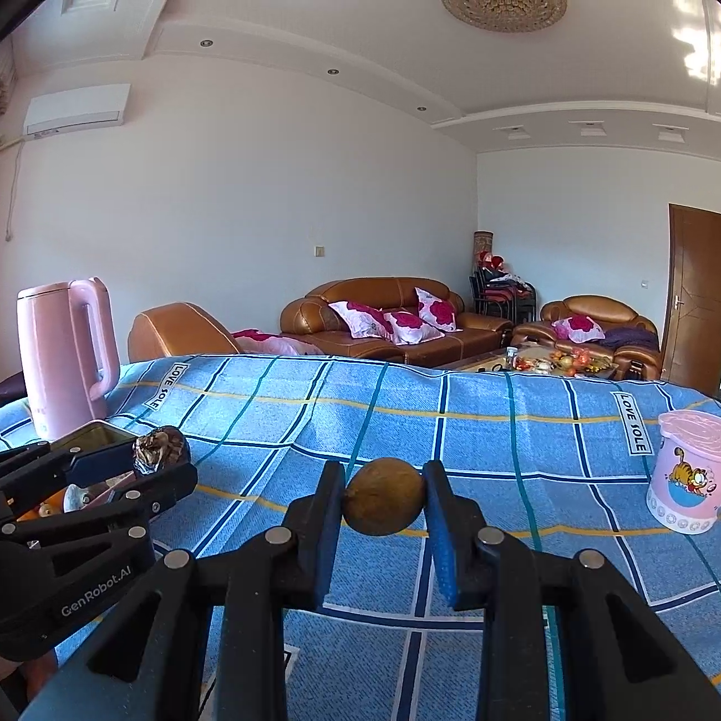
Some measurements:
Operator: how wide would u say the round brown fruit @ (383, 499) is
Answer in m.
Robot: 0.025 meters
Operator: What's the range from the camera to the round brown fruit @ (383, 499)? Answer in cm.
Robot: 10.4 centimeters
